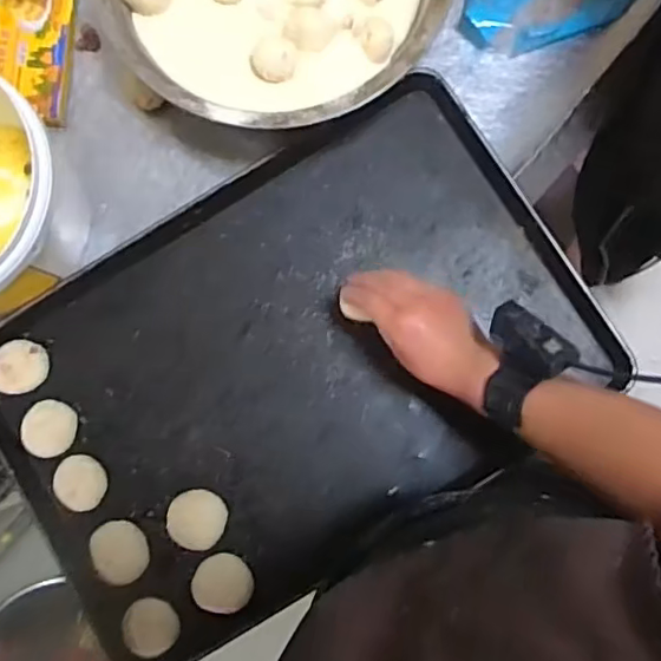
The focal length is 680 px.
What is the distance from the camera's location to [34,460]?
0.708 m

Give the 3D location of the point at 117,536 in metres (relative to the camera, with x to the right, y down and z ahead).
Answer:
(-0.219, 0.211, 0.699)

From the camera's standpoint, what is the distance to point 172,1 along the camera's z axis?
0.703 meters

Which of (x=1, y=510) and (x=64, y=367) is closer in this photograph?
(x=64, y=367)

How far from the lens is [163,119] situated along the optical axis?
0.762m

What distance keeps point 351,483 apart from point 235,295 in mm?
228

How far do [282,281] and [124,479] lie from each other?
0.867 feet

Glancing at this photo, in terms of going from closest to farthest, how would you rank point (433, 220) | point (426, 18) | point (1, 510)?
point (426, 18) → point (433, 220) → point (1, 510)

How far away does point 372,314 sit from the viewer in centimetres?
61.9

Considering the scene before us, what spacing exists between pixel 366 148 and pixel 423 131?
63 millimetres

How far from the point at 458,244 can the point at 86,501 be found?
1.544ft

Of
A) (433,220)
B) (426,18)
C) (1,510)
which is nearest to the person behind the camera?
(426,18)

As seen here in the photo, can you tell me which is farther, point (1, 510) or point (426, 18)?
point (1, 510)

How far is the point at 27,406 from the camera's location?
716mm

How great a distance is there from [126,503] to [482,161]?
20.32 inches

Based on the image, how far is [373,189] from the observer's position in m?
0.729

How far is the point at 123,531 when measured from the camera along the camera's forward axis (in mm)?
701

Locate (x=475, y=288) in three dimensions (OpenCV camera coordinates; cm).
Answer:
(15.3, -4.4, 71.9)

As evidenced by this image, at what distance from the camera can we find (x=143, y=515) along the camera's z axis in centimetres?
70.5

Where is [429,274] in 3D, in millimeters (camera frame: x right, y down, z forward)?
(105, -59, 723)

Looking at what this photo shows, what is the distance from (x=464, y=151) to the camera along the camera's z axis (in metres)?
0.728

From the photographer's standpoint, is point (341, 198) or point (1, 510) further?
point (1, 510)

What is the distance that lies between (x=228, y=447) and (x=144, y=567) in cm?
14.6
